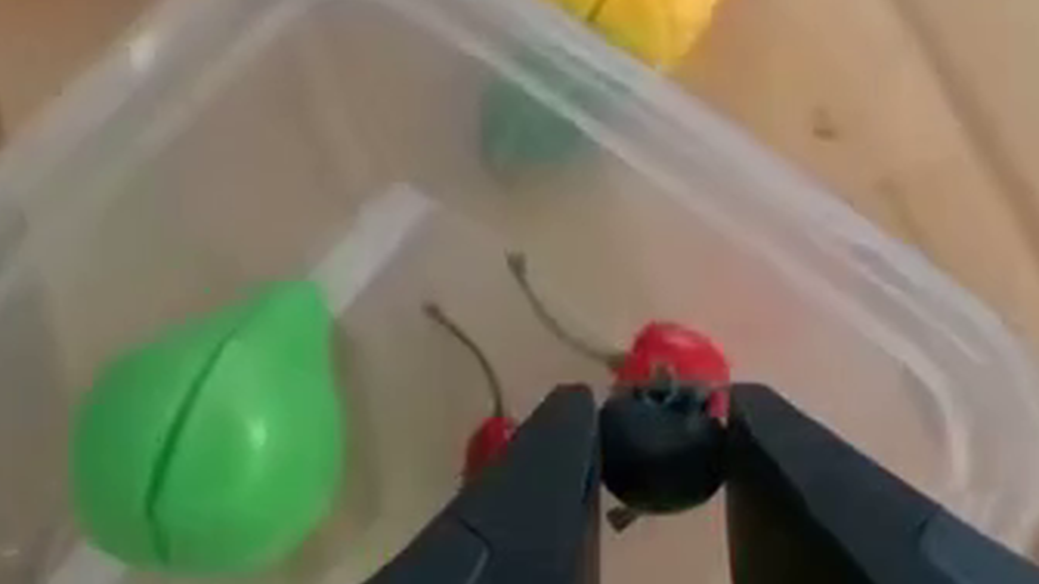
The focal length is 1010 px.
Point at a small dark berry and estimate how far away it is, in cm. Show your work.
Position in the image: (657, 446)
Edges: (658, 384), (666, 510)
Span in the image = √((666 - 658)² + (510 - 384)²) = 126 px
Actual span ≈ 1.2 cm
Depth = focal length × actual span / span in the image = 1010 × 1.2 / 126 = 9.6 cm
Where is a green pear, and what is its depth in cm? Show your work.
Position in the image: (211, 437)
Edges: (73, 453), (343, 416)
Span in the image = √((343 - 73)² + (453 - 416)²) = 273 px
Actual span ≈ 5.0 cm
Depth = focal length × actual span / span in the image = 1010 × 5.0 / 273 = 18.5 cm
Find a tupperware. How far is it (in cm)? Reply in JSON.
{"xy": [926, 369], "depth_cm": 23.9}
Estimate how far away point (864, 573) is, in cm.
6.6
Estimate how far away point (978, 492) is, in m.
0.229
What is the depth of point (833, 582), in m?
0.070
